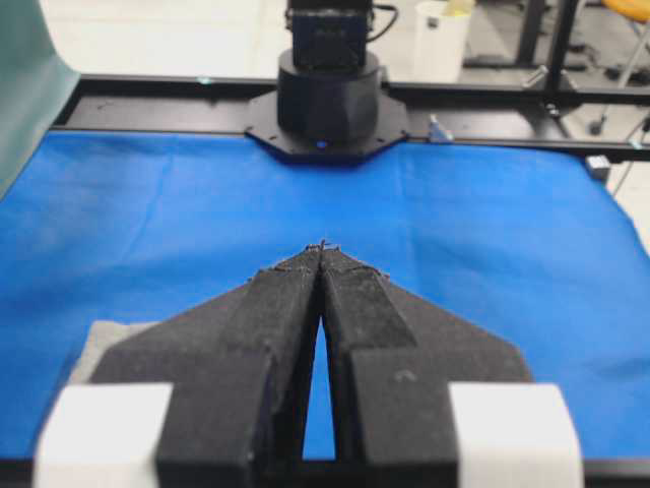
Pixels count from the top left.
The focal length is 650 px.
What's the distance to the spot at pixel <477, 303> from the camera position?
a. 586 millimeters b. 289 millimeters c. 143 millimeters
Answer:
c
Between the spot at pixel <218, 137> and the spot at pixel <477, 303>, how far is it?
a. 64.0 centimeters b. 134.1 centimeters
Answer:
a
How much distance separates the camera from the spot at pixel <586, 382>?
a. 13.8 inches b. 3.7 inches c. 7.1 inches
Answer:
b
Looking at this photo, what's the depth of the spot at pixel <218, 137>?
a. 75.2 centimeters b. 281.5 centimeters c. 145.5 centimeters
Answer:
a
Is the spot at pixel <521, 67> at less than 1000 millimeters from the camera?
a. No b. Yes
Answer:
a
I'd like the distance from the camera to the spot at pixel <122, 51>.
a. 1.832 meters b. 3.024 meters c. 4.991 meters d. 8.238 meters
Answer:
b
